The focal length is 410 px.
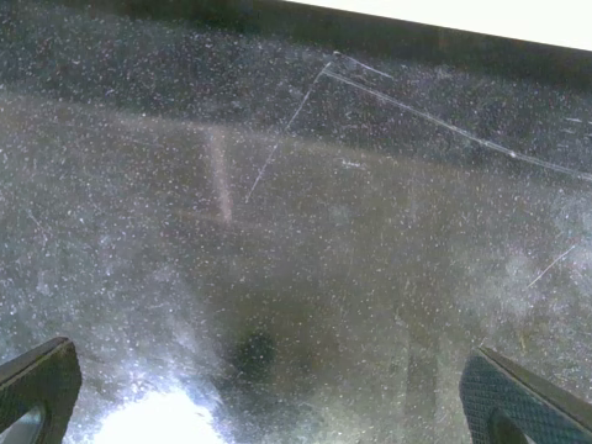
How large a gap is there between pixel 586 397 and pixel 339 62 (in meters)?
0.276

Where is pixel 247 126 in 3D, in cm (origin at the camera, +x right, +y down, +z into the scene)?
(-3.5, -6.9, 28.9)

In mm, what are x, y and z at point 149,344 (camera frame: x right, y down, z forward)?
(-88, 73, 235)

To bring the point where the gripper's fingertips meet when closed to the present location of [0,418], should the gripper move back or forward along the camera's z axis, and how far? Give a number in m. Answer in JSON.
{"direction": "back", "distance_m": 0.032}

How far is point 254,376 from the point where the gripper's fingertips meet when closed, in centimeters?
15.0

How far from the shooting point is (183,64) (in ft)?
0.988

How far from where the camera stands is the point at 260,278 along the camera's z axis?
25.5cm

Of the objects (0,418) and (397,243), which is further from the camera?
(397,243)

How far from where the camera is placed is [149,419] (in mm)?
222

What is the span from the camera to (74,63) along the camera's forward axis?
0.962 feet

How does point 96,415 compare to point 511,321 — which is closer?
point 96,415

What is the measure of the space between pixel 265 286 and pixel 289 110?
131mm

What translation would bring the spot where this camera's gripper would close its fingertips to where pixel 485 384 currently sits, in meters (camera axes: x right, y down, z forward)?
(0.047, 0.004, -0.009)

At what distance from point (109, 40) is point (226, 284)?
0.212 metres

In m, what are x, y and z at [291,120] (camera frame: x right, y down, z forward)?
(-0.004, -0.074, 0.294)

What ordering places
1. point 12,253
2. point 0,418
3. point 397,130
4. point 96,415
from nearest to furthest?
point 0,418 → point 96,415 → point 12,253 → point 397,130

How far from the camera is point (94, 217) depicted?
0.841 ft

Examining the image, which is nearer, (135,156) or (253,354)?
(253,354)

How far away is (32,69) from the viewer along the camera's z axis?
288mm

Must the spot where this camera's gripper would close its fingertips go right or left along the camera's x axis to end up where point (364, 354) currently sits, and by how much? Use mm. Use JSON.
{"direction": "right", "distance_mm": 47}

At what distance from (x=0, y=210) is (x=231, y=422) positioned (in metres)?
0.201

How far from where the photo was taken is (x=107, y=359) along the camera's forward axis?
23.0cm

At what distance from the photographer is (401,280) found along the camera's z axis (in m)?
0.264

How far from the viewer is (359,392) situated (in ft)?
0.782

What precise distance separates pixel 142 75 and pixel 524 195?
0.948ft

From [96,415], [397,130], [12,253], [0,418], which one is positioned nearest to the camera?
[0,418]

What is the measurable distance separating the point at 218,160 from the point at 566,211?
0.244m
